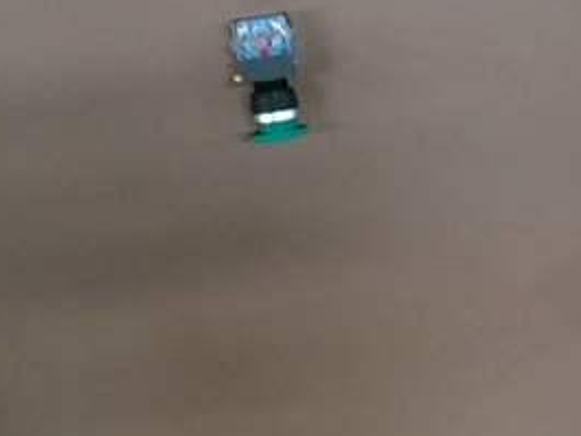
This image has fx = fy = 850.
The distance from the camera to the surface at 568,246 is 56.0 centimeters.
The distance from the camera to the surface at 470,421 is 61.0 centimeters.
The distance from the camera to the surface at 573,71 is 52.3 centimeters.
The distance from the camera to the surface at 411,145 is 54.9 centimeters.
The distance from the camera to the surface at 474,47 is 52.5 centimeters.
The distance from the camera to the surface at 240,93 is 55.0 centimeters.
